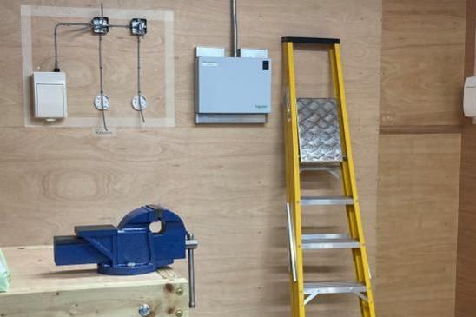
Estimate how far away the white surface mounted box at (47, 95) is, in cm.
384.0
